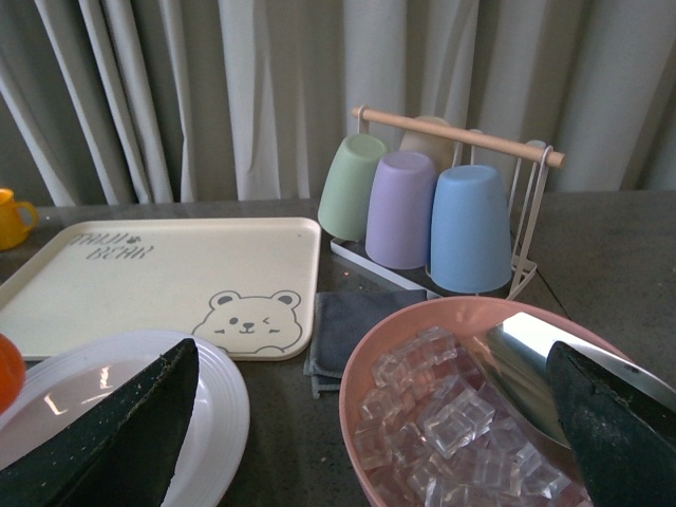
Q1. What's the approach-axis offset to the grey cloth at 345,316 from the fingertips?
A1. roughly 26.8 cm

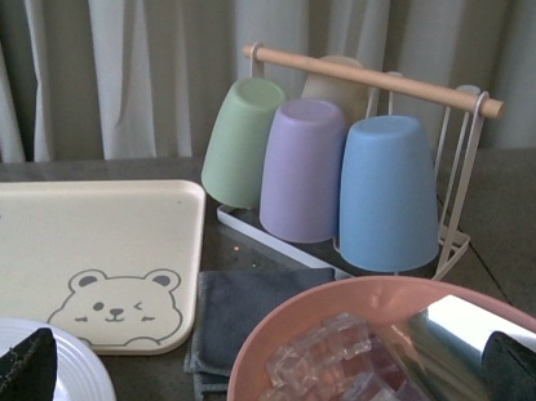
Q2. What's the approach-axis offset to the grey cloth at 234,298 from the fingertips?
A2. roughly 27.0 cm

